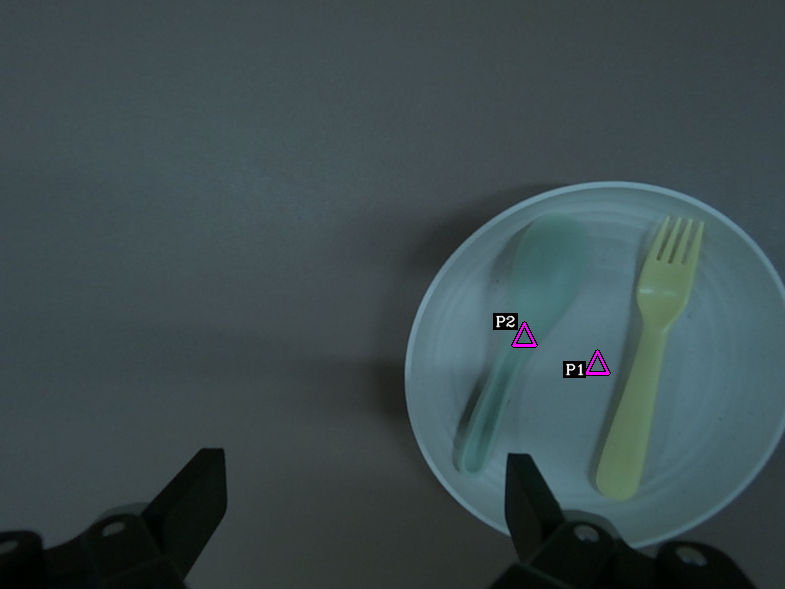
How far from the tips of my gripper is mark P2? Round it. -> 13 centimetres
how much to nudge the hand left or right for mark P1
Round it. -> 12 centimetres to the right
